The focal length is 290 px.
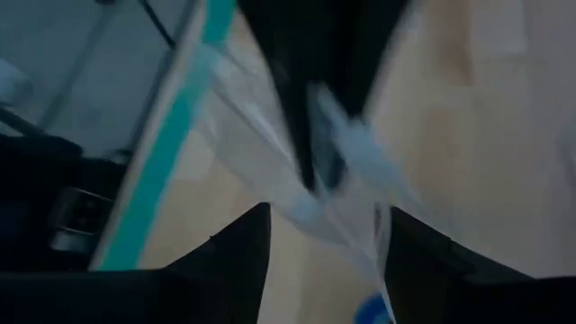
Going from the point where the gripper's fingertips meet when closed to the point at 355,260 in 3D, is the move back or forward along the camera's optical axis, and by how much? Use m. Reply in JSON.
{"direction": "forward", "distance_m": 0.124}

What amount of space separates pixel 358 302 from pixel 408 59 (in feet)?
0.761

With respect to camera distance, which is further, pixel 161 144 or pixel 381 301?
pixel 161 144

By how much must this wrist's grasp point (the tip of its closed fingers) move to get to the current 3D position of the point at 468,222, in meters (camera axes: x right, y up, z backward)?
(0.124, -0.026, -0.109)

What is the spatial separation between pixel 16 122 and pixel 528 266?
133.7 centimetres

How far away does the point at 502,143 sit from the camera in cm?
23.2

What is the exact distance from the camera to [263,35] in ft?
0.254

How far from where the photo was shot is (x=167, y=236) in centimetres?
30.1

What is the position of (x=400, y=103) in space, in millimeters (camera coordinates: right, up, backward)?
(105, 56, -276)

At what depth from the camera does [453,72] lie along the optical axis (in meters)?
0.270

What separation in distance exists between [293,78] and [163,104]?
35.9cm

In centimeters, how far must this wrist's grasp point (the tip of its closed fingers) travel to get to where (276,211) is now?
16.8

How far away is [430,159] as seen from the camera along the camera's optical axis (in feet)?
0.807

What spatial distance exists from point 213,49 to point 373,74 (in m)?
0.375

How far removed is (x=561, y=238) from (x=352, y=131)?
219mm

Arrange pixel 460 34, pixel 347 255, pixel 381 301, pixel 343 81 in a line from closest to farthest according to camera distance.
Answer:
pixel 343 81, pixel 381 301, pixel 347 255, pixel 460 34

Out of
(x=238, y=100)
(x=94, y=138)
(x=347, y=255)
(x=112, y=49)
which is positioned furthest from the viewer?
(x=112, y=49)

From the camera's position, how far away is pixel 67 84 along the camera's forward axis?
1961 mm

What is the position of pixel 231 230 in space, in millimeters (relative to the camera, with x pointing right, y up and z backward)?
(-16, -18, -79)

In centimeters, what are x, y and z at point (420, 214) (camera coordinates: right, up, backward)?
(10.4, -4.1, -23.2)

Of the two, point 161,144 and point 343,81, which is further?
point 161,144

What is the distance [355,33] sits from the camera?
64 mm

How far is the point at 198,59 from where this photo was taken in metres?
0.398

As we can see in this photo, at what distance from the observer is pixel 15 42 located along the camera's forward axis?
2.451 metres

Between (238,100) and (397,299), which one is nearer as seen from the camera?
(397,299)

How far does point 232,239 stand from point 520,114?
26.7cm

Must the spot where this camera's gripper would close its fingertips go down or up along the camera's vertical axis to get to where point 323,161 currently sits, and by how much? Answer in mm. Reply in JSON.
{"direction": "up", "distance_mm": 19}
